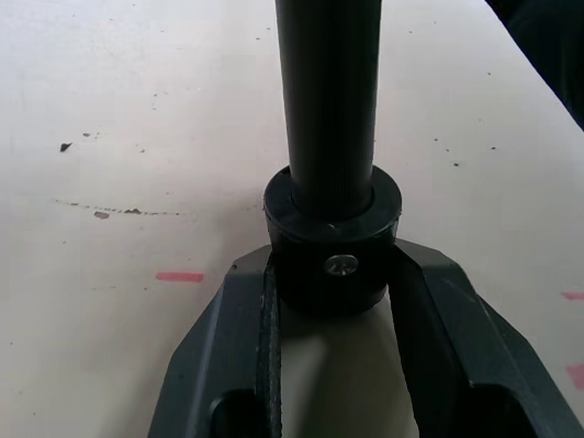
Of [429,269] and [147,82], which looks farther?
[147,82]

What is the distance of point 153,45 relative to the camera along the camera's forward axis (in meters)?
0.19

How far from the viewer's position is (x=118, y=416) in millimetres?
85

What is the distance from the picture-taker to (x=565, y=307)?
4.20 inches

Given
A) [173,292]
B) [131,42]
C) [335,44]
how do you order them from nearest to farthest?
[335,44] → [173,292] → [131,42]

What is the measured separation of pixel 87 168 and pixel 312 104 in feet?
0.31

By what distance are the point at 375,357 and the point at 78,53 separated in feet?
0.57

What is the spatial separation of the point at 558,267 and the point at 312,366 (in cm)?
7.3

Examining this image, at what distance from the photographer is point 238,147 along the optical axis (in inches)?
5.63

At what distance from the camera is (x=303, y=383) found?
0.09m

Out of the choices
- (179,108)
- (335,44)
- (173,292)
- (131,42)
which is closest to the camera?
(335,44)

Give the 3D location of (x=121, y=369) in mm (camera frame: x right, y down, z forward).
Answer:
(-36, 32, 91)

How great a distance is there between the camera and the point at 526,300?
10.8 centimetres

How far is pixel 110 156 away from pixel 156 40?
0.08 meters

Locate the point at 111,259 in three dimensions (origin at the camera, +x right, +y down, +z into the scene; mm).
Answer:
(-46, 10, 111)

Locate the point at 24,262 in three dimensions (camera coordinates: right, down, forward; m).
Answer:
(-0.068, 0.011, 0.110)

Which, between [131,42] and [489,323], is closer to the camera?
[489,323]

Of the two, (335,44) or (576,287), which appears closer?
(335,44)

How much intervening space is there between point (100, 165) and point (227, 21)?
0.11m

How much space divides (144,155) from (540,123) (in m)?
0.14

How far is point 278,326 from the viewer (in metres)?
0.09

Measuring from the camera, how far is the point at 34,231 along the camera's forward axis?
0.384 feet

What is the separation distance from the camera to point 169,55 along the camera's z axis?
0.605 ft
